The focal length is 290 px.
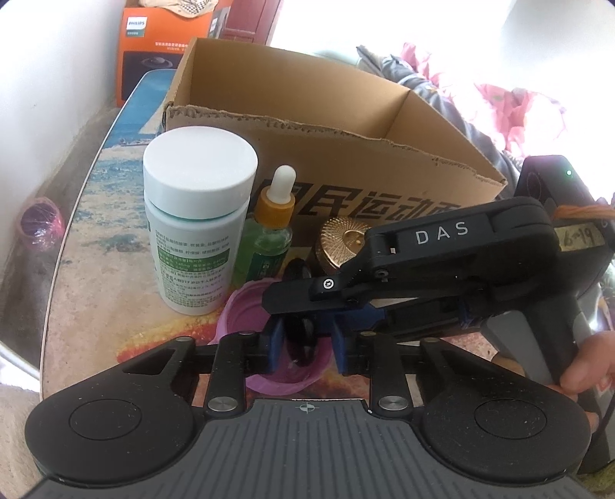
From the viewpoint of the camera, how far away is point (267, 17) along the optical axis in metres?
1.381

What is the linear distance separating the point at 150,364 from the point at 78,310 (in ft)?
0.391

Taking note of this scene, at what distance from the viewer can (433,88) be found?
2.419 ft

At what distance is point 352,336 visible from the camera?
106 millimetres

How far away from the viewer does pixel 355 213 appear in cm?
22.1

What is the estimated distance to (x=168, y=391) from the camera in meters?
0.062

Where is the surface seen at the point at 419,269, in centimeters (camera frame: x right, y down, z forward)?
(4.1, 0.6, 10.2)

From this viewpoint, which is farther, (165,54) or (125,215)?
(165,54)

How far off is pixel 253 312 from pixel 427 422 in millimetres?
131

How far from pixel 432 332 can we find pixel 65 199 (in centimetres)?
101.5

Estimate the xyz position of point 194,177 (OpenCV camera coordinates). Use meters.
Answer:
(-0.044, -0.029, 0.102)

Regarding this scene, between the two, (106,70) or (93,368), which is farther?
(106,70)

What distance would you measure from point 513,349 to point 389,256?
0.265ft

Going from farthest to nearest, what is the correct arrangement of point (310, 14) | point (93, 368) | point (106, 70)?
point (310, 14) > point (106, 70) > point (93, 368)

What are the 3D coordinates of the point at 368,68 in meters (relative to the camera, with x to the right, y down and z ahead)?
(0.261, -0.820, 1.070)

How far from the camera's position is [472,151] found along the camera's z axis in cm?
27.2

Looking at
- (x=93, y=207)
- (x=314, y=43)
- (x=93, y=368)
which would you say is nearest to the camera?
(x=93, y=368)

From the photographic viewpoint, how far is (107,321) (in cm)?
14.8

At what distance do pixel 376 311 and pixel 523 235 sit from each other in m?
0.099

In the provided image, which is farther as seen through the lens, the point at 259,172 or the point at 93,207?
the point at 93,207

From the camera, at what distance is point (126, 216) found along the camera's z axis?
0.199 m

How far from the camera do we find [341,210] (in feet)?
0.697

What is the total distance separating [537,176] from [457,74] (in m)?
0.972
